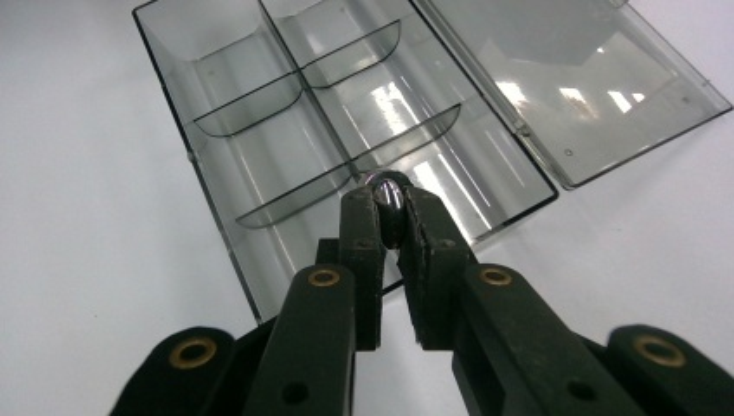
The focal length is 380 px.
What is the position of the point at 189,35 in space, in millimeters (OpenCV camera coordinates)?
(-112, -109, 236)

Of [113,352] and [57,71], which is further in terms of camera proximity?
[57,71]

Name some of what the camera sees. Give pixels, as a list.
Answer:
- small dark ball (386,195)

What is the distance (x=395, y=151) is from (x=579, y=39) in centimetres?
12.9

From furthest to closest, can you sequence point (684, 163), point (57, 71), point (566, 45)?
point (57, 71) → point (566, 45) → point (684, 163)

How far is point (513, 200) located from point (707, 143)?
104mm

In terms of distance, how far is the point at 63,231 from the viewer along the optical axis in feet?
0.67

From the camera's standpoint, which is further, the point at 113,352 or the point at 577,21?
the point at 577,21

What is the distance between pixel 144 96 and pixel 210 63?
0.04 metres

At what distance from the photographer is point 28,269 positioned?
0.650ft

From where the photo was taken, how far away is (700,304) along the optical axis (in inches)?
6.57

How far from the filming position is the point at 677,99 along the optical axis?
0.20 m

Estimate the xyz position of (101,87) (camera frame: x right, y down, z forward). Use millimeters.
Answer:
(-164, -74, 231)

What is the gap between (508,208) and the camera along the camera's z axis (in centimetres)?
18.5

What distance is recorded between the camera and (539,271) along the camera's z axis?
0.18 m

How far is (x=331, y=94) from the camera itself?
21.3 cm

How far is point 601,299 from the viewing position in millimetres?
171

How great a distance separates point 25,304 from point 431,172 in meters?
0.22
